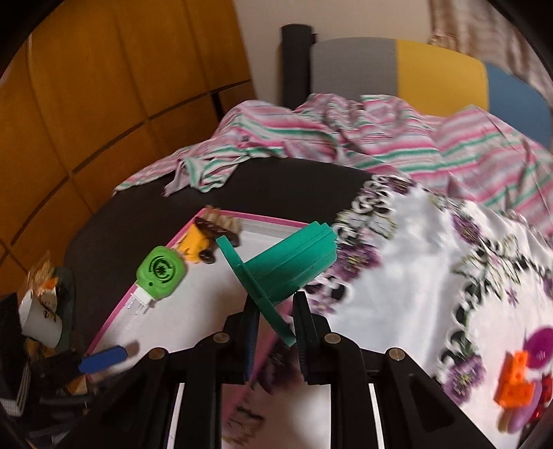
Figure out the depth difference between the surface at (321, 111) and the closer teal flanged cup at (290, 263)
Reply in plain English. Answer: In this image, the surface at (321, 111) is behind the teal flanged cup at (290, 263) by roughly 0.575 metres.
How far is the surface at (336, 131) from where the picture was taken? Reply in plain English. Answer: Measured from the camera, the surface at (336, 131) is 0.551 metres away.
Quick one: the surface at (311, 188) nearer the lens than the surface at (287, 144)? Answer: Yes.
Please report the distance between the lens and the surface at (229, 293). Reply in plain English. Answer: Relative to the camera, the surface at (229, 293) sits at a depth of 0.228 metres.
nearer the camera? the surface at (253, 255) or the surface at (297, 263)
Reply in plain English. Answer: Between the surface at (297, 263) and the surface at (253, 255), the nearer to the camera turns out to be the surface at (297, 263).
